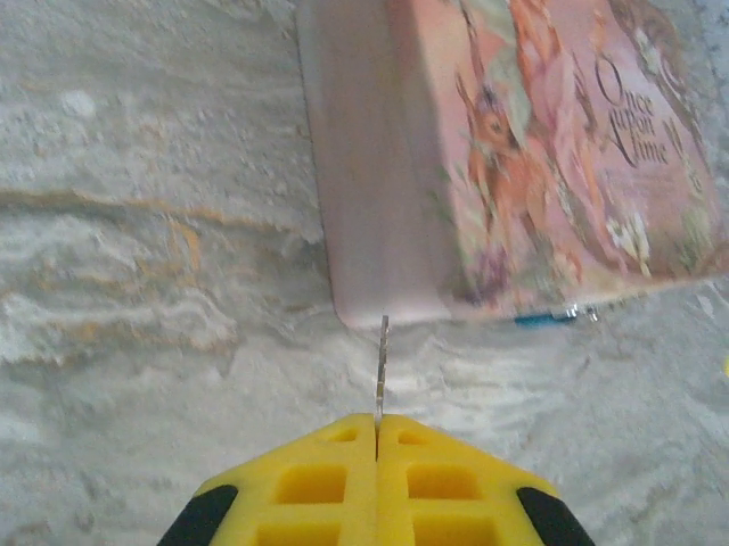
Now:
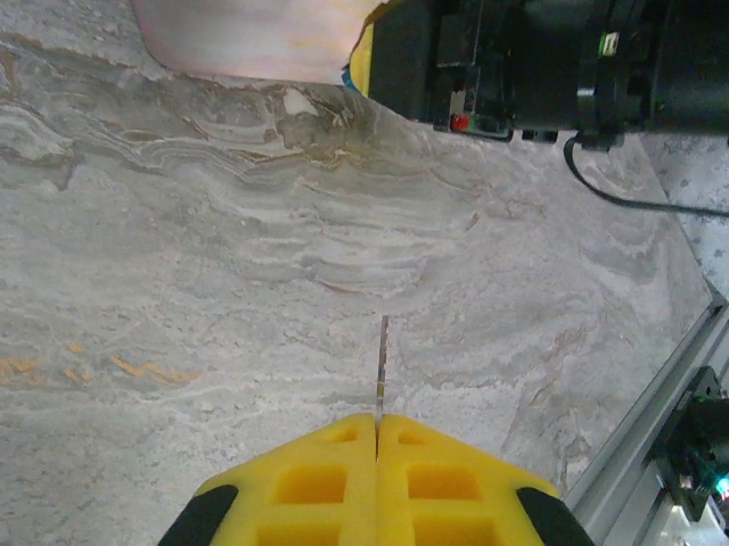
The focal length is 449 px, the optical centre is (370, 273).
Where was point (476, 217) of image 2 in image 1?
[588, 361]
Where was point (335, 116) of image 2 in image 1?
hidden
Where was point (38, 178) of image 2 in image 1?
[205, 366]
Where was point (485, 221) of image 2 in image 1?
[596, 364]
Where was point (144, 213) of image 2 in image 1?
[290, 394]
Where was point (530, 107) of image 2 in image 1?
moved
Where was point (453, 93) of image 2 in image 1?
moved
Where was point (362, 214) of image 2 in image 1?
[483, 371]
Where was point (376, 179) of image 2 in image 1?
[500, 329]
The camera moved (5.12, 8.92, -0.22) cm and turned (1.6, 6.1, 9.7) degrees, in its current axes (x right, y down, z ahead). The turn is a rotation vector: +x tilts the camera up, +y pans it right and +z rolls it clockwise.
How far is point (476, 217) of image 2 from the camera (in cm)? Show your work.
In image 1: (588, 361)
Lens distortion: small
Without the rotation = (588, 361) rotated by (-1.6, -6.1, -9.7) degrees = (545, 337)
Parallax in y = 337 - 217 = 120 px
Pixels from centre = 337 - 273 = 64 px
Depth = (focal length · move down - pixels from centre · move ahead) / parallax = (449 · 8.92 - 64 · (-0.22)) / 120 = (4005.08 - (-14.08)) / 120 = 4019.16 / 120 = 33.5 cm
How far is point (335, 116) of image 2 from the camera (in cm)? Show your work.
In image 1: hidden, so can't triangulate
Depth by eye ≈ 27.5 cm
